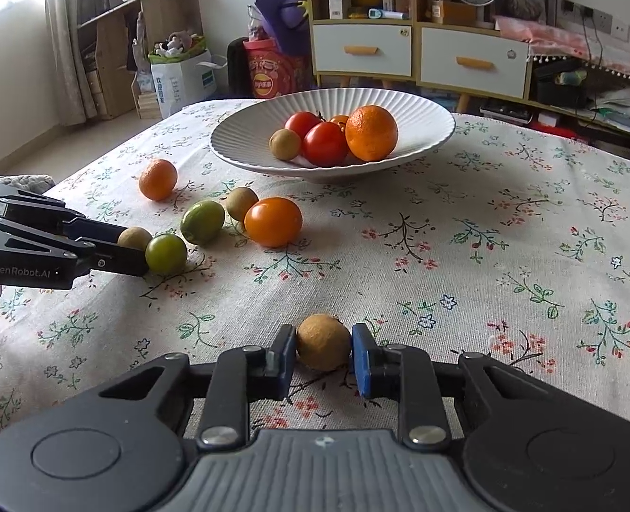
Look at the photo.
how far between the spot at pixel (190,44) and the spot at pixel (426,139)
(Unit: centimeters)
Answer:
Roughly 159.3 centimeters.
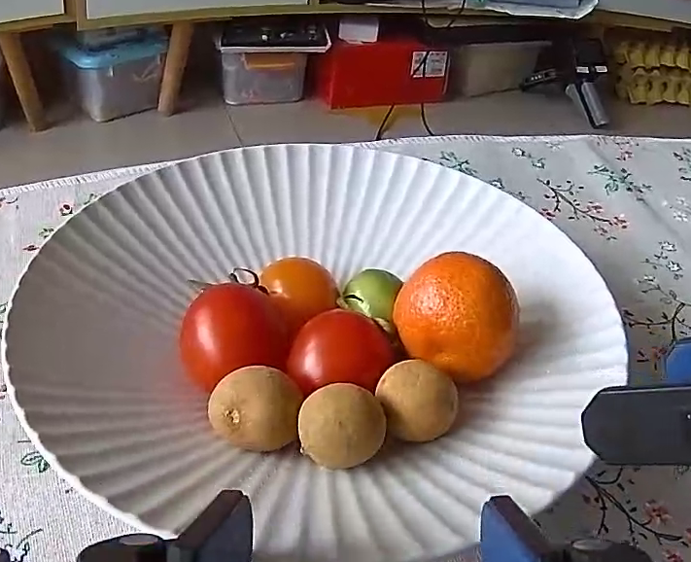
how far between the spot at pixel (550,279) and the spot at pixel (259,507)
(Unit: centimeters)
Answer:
Roughly 14.2 centimeters.
